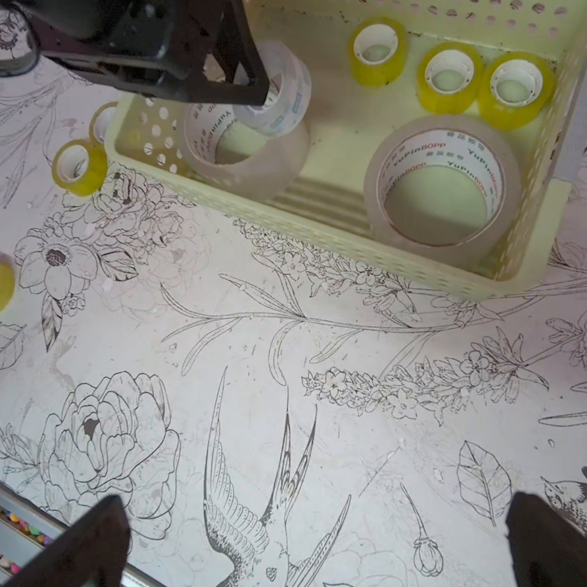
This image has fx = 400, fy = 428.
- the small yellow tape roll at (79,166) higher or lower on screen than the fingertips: Higher.
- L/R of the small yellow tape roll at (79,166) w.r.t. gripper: Left.
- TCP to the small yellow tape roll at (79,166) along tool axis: 33.6 cm.
